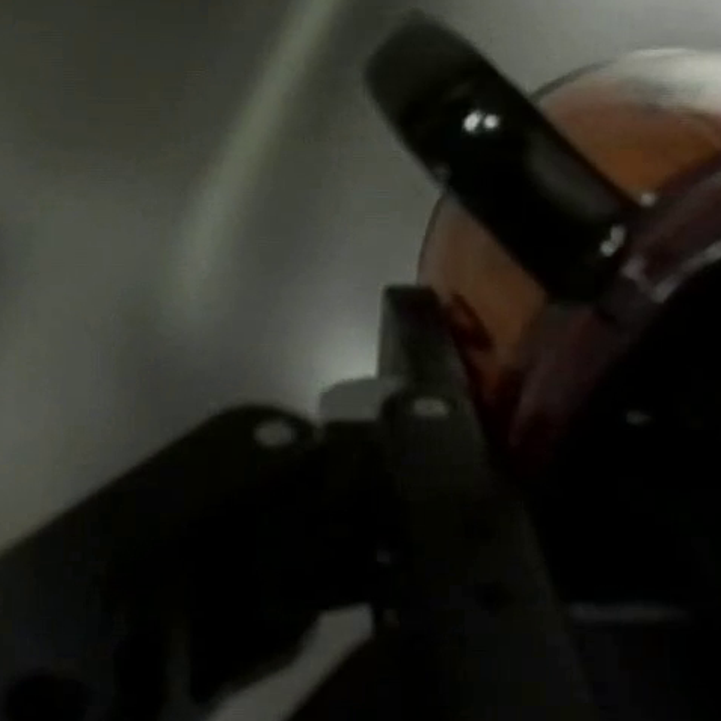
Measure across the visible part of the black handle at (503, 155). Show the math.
Real span ≈ 1.5 cm
Edge pixels: (459, 201), (543, 115)
Span in pixels = √((543 - 459)² + (201 - 115)²) = 120 px
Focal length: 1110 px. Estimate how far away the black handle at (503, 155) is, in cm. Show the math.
Depth = focal length · real span / span in pixels = 1110 · 1.5 / 120 = 13.9 cm
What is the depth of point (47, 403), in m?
0.24
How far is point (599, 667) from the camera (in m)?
0.09
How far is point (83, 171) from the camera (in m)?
0.26
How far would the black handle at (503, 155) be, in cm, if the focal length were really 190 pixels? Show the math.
Depth = focal length · real span / span in pixels = 190 · 1.5 / 120 = 2.4 cm
